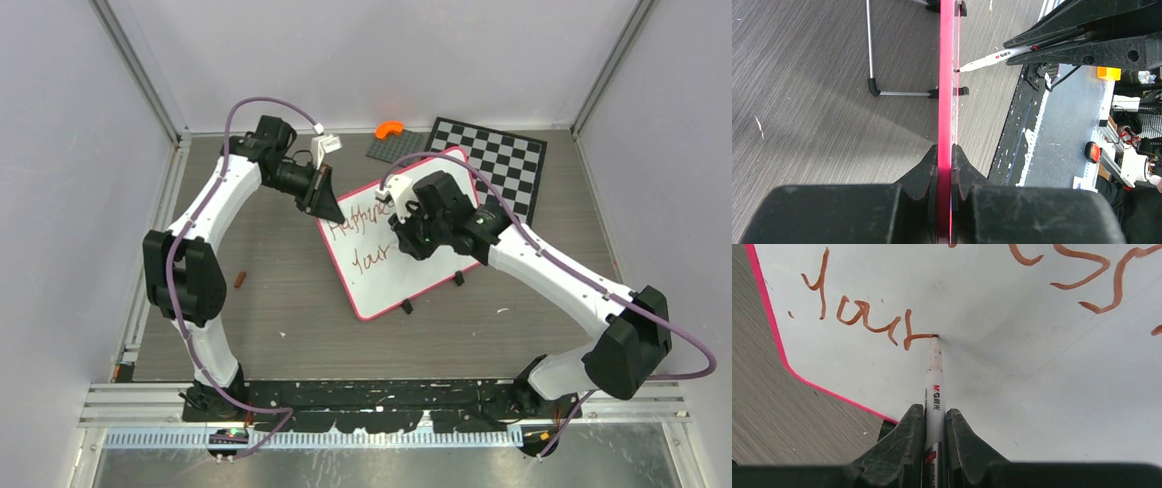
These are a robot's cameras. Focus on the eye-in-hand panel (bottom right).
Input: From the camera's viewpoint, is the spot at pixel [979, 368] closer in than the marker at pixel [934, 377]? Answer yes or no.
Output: no
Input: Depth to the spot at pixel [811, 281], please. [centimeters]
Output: about 18.3 centimeters
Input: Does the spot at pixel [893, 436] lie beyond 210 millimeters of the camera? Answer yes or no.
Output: no
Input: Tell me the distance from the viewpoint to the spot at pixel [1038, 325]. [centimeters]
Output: about 16.0 centimeters
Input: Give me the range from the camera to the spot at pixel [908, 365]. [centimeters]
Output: about 21.9 centimeters
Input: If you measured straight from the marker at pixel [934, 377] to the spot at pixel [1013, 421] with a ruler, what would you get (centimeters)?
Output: about 10.2 centimeters
